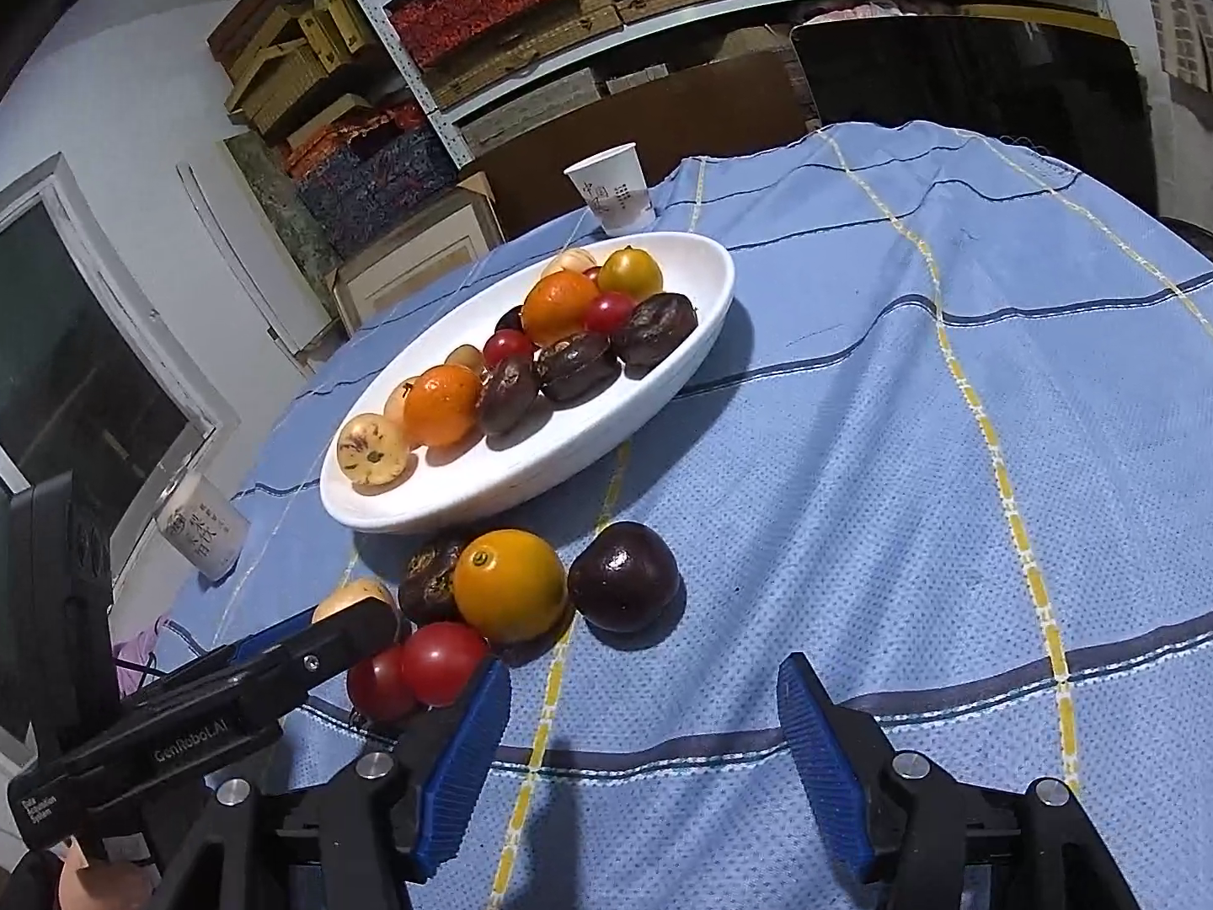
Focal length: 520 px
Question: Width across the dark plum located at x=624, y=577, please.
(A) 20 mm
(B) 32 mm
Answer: (B) 32 mm

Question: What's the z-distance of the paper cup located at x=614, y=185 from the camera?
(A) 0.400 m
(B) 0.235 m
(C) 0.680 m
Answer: (A) 0.400 m

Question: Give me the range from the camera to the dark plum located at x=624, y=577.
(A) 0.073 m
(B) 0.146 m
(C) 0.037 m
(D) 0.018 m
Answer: (B) 0.146 m

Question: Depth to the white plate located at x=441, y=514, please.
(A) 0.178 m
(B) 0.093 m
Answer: (A) 0.178 m

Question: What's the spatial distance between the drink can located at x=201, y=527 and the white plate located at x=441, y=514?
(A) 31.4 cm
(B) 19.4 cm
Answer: (A) 31.4 cm

